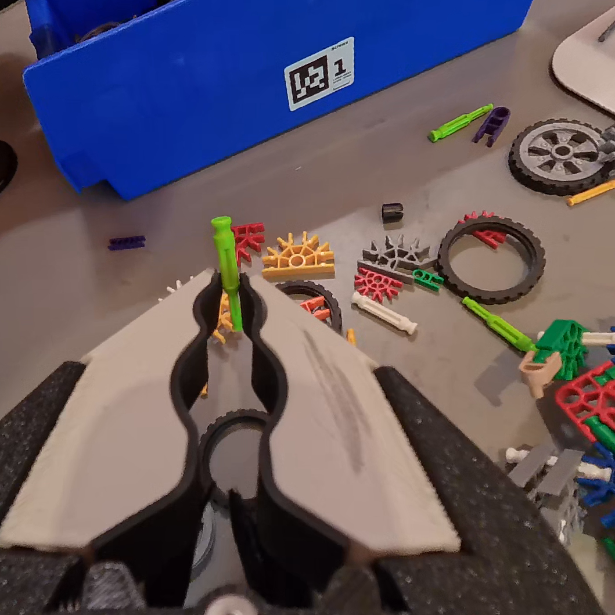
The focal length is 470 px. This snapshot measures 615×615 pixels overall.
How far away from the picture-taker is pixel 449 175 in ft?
0.89

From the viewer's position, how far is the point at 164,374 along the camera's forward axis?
8.9cm

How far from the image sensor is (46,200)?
296mm

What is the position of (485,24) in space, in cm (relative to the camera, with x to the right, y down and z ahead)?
(9.8, -16.2, 29.9)

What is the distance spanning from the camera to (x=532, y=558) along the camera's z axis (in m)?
0.07

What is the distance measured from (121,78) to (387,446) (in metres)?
0.21

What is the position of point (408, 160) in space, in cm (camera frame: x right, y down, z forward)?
(5.2, -8.1, 27.8)

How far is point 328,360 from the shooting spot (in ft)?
0.32

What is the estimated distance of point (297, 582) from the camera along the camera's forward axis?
182 millimetres

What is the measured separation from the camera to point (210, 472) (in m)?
0.20

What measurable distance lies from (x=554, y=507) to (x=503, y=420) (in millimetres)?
45

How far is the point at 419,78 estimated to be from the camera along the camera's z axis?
30.7 centimetres

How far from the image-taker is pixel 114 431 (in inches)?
2.95

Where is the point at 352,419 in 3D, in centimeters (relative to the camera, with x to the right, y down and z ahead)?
(0.7, 2.0, 8.5)
